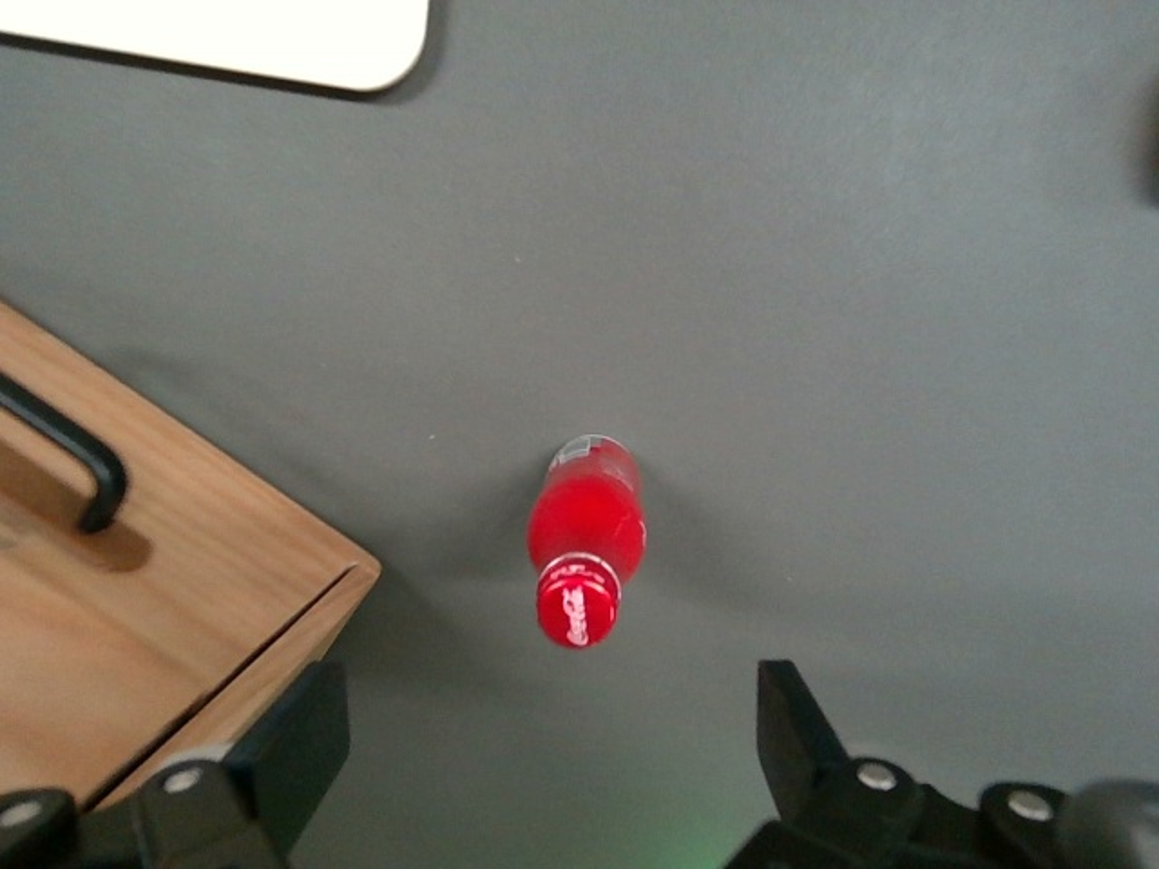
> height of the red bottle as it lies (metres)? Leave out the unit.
0.19
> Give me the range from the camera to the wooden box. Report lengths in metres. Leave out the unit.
0.26
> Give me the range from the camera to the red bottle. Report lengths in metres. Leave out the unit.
0.27
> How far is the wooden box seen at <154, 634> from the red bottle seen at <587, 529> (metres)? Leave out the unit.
0.17
